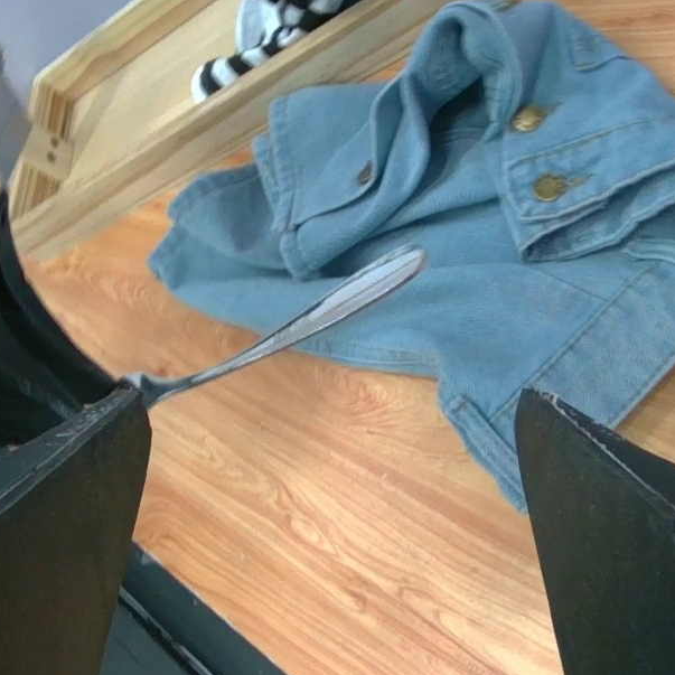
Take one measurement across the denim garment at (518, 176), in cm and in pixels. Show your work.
Real span ≈ 23.8 cm
Edges: (352, 364), (625, 56)
Span in the image = sqrt((625 - 352)^2 + (364 - 56)^2) = 412 px
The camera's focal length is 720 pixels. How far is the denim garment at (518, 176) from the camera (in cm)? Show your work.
Depth = focal length * real span / span in the image = 720 * 23.8 / 412 = 41.6 cm
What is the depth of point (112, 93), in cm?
81.7
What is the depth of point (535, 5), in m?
0.404
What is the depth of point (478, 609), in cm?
36.2
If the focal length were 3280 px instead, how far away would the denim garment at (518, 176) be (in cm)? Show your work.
Depth = focal length * real span / span in the image = 3280 * 23.8 / 412 = 189.5 cm
